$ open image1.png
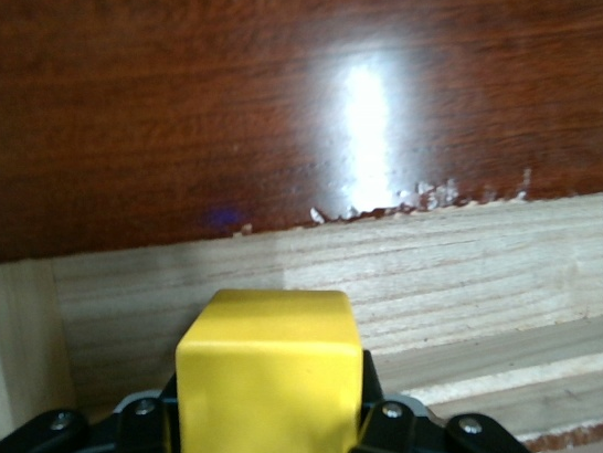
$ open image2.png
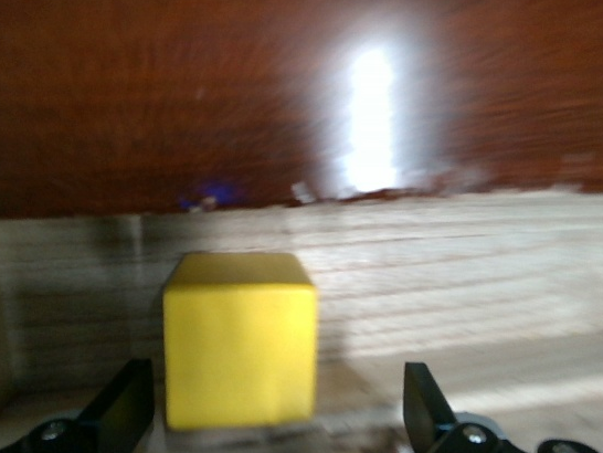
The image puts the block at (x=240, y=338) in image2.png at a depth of 12.6 centimetres.
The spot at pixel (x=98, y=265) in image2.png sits 17.8 centimetres from the camera.
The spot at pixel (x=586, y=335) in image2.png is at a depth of 21.3 centimetres.
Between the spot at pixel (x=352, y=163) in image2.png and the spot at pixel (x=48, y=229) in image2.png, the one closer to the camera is the spot at pixel (x=352, y=163) in image2.png.
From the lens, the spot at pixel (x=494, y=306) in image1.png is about 23.5 centimetres away.
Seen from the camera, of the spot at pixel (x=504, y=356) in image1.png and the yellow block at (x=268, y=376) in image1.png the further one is the spot at pixel (x=504, y=356) in image1.png.
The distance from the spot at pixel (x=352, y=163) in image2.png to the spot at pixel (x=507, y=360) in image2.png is 14.9 centimetres.
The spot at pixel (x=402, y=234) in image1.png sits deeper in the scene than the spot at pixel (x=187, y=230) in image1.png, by 10.2 centimetres.
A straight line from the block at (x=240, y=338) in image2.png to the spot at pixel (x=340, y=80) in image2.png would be 7.7 centimetres long.
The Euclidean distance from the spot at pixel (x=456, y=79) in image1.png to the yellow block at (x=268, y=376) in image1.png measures 10.7 centimetres.
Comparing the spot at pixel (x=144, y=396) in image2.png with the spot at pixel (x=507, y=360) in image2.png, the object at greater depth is the spot at pixel (x=507, y=360) in image2.png.
